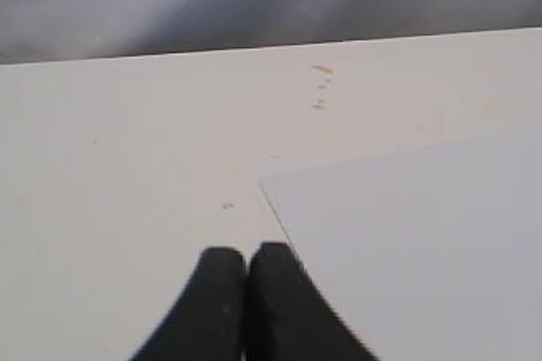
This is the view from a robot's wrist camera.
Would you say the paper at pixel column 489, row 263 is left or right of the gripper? Right for the paper at pixel column 489, row 263.
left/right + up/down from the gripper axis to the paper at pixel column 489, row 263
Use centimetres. It's 13.5 cm to the right and 15.5 cm down.
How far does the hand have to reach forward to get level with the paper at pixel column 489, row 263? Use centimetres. It's 28.3 cm.
